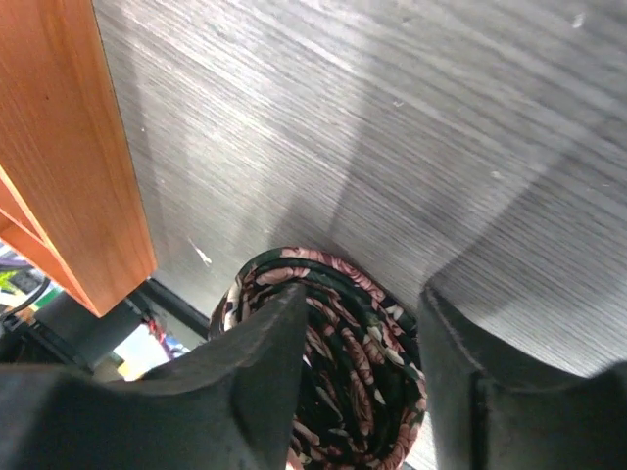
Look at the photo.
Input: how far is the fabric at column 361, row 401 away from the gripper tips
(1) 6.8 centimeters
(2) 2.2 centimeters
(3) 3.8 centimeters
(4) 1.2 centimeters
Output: 3
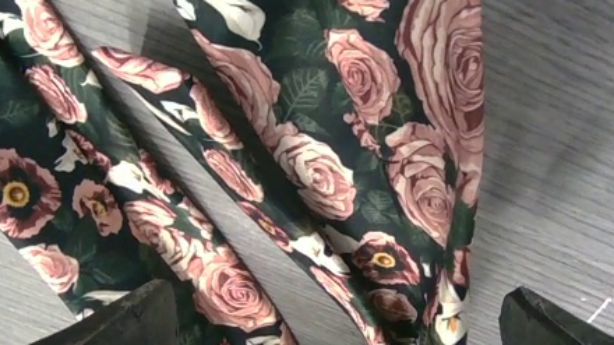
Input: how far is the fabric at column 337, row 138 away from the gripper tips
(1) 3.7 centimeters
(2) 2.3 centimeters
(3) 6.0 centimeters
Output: 1
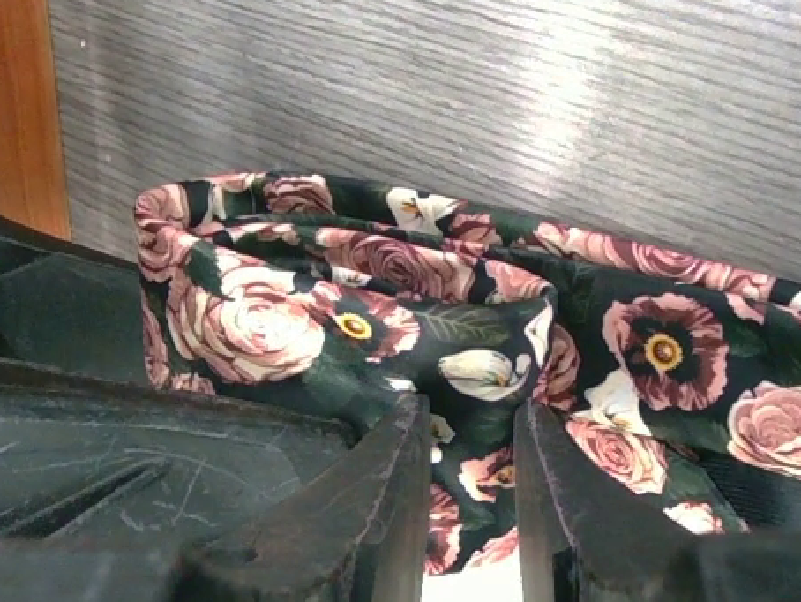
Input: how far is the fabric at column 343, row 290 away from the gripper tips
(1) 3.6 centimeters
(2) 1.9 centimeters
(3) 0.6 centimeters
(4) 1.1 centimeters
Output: 1
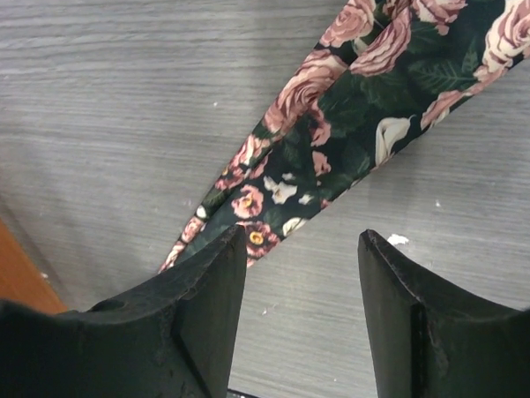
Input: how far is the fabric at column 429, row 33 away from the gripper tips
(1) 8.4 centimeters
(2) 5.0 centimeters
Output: 1
